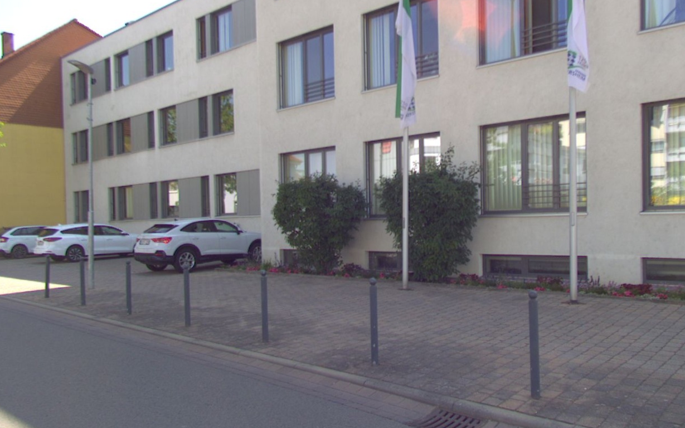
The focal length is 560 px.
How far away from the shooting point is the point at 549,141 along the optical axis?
11.7 meters

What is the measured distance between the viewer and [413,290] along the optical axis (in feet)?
35.7

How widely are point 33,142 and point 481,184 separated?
1147 inches

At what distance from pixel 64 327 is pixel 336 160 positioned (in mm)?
8205

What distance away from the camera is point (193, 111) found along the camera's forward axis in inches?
960

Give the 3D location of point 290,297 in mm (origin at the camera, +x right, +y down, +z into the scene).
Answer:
(-1001, 1592, 10931)

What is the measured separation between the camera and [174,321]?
873 cm

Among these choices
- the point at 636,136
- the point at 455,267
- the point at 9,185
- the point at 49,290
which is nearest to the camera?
the point at 636,136

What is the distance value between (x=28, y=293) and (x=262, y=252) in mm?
6351

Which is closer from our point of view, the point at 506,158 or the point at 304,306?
the point at 304,306

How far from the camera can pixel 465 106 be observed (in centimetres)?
1247

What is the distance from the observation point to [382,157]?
48.4 ft

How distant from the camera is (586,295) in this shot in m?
9.21

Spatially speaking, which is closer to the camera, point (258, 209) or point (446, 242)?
point (446, 242)

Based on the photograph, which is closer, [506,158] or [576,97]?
[576,97]

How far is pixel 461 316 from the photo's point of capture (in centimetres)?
821

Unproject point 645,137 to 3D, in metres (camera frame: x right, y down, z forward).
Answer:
(5.61, -1.36, 10.08)

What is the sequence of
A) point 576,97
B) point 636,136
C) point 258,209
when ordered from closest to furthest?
point 636,136
point 576,97
point 258,209

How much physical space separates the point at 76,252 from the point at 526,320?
19.7 meters

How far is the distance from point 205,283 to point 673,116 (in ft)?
35.6

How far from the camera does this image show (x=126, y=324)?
28.5 feet

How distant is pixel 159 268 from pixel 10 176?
1897 cm

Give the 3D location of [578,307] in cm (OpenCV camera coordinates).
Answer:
(365, 141, 842)
